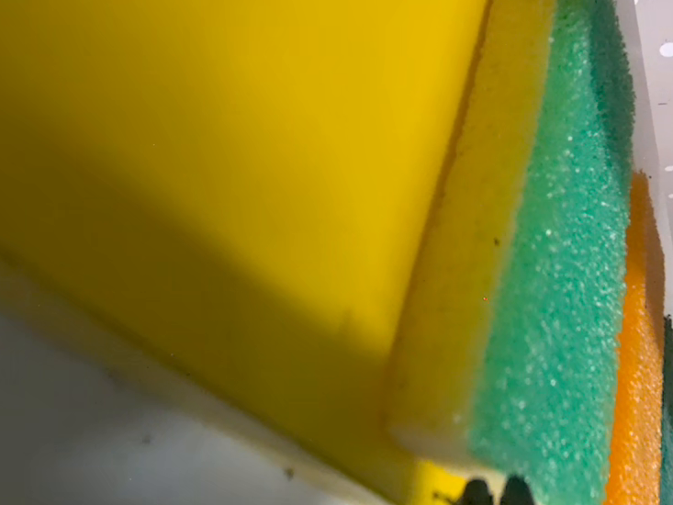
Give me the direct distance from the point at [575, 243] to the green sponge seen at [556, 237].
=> 1.0 centimetres
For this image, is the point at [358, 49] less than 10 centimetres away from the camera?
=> yes
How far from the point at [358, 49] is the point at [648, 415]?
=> 16.8 centimetres
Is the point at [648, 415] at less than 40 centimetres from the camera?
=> yes
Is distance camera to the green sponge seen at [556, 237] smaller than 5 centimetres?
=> no
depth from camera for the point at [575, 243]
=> 11.2 centimetres
